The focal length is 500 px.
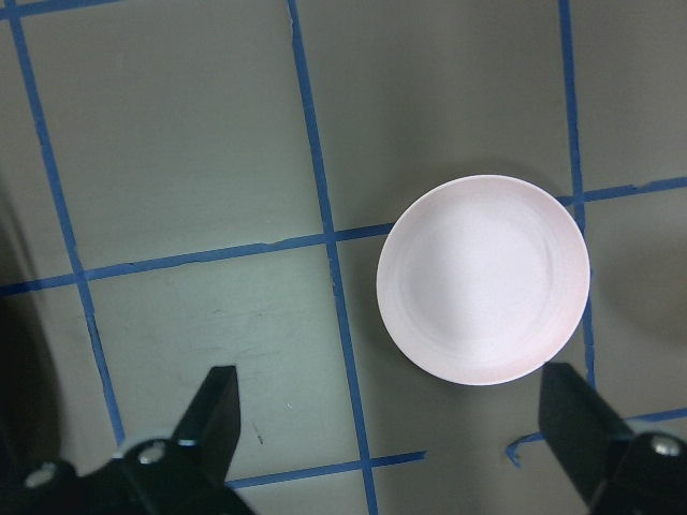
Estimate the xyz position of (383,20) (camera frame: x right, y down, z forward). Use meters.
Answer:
(0.028, -0.210, 0.448)

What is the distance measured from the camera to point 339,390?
505mm

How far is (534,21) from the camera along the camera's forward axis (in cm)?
45.3

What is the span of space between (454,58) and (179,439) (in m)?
0.431

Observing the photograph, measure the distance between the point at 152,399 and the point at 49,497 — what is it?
449 mm

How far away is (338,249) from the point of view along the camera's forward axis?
481 millimetres

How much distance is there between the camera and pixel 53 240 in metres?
0.470

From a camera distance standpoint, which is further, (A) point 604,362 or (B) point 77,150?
(A) point 604,362

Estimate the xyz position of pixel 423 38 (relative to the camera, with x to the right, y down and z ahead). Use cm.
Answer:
(6.4, -19.6, 45.2)

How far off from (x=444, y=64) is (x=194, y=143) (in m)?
0.239

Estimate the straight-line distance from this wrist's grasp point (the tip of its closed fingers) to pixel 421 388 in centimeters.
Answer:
36.7

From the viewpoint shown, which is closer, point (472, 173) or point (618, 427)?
point (618, 427)

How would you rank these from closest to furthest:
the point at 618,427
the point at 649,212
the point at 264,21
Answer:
the point at 618,427
the point at 264,21
the point at 649,212

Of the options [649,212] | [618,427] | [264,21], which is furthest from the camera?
[649,212]

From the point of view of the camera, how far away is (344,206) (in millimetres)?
475

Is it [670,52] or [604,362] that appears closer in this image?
[670,52]

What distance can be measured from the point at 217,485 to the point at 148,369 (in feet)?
1.488

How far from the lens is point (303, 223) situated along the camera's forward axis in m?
0.476

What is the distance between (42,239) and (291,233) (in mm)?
233

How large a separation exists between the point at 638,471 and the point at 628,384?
0.494 meters

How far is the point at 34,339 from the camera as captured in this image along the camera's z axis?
0.485m

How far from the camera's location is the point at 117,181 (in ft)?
1.519

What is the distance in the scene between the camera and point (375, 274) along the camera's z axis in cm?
48.7

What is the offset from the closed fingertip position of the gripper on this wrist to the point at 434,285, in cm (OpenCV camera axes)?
(6.8, -0.9, 32.7)

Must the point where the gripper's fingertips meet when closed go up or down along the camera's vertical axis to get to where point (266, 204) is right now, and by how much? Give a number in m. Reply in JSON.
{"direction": "up", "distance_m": 0.087}

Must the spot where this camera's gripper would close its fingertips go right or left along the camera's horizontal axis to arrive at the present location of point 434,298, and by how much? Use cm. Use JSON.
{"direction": "right", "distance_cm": 6.8}

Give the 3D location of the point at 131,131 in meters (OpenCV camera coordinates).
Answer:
(-0.201, -0.113, 0.456)
